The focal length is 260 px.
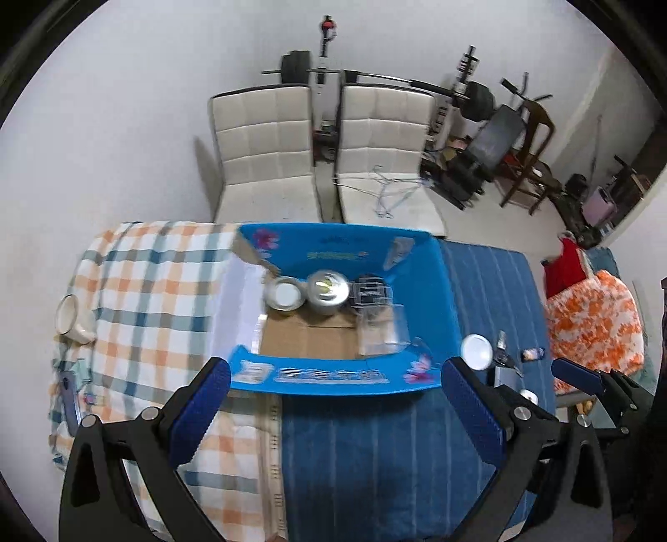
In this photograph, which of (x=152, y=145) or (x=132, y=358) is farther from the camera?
(x=152, y=145)

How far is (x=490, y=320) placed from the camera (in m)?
0.47

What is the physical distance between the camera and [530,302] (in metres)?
0.50

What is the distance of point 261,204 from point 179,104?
59.5cm

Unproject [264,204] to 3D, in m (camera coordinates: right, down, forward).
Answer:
(-0.292, -0.324, 0.991)

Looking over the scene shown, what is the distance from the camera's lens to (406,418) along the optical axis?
0.38m

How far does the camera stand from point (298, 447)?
0.35m

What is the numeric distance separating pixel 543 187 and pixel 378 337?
2.88 m

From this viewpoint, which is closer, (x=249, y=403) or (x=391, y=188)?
(x=249, y=403)

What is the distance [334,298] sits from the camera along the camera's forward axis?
415 mm

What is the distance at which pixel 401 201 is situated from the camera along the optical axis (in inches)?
40.70

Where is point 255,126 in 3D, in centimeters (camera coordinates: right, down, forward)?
(-32.1, -63.0, 84.8)

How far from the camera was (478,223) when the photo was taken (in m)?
1.64

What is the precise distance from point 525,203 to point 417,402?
2.42 metres

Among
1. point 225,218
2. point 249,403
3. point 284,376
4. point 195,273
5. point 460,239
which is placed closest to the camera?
point 284,376

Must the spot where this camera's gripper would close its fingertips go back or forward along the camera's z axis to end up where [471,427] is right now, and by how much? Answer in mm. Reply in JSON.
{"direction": "back", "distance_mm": 54}

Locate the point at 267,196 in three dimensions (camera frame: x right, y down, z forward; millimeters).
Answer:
(-289, -365, 1012)

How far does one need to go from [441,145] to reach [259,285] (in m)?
2.07

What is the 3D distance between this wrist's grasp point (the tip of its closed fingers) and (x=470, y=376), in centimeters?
6.9

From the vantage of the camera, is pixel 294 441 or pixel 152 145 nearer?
pixel 294 441

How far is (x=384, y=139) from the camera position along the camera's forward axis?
976 mm

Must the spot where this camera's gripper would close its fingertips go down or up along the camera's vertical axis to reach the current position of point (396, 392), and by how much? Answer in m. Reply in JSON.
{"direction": "down", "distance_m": 0.102}

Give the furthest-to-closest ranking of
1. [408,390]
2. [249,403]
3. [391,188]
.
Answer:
1. [391,188]
2. [249,403]
3. [408,390]

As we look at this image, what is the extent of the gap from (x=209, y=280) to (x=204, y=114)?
99.3 cm

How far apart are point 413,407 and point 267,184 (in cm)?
102.3

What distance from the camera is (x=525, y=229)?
168.7 cm

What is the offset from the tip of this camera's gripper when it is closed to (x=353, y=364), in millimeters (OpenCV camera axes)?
(29, 96, 266)
